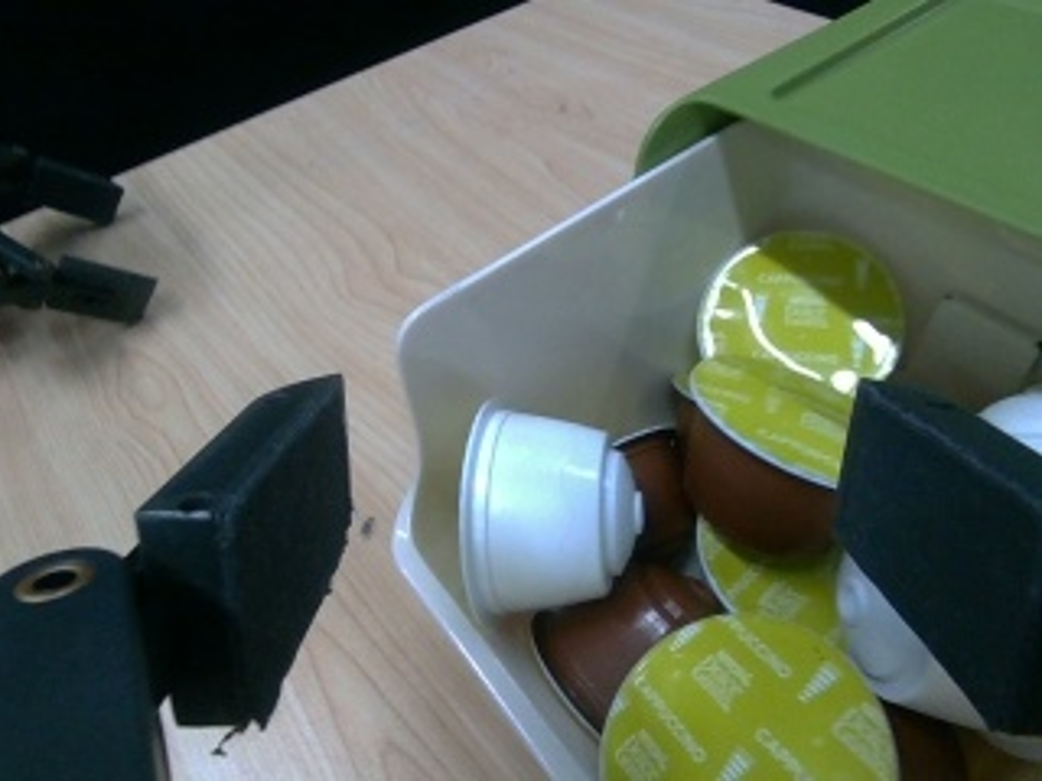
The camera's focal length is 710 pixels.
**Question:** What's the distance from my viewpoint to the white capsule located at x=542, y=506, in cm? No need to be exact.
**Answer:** 15

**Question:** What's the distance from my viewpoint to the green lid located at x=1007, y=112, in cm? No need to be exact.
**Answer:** 16

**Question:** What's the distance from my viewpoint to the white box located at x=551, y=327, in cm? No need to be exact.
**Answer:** 17

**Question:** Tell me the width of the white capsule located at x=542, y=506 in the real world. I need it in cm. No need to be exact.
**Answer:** 4

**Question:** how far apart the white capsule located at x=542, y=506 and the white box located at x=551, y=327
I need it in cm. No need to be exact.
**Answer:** 4

